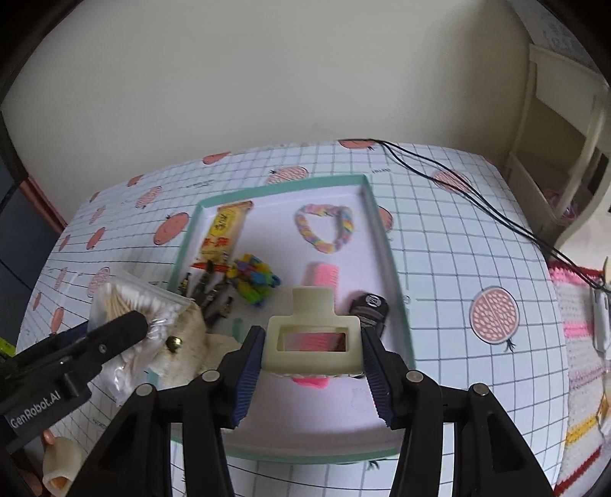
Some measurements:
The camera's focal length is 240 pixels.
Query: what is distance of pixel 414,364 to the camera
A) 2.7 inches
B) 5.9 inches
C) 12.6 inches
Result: B) 5.9 inches
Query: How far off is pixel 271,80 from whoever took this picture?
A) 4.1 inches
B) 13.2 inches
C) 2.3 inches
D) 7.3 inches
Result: B) 13.2 inches
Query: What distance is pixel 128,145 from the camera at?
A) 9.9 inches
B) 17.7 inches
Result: B) 17.7 inches
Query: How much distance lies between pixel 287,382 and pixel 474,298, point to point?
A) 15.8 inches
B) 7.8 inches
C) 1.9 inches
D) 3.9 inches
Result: B) 7.8 inches
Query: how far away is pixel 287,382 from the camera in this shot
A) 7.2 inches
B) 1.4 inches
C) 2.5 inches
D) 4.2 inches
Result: A) 7.2 inches
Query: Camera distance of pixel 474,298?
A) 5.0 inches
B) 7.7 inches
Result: B) 7.7 inches
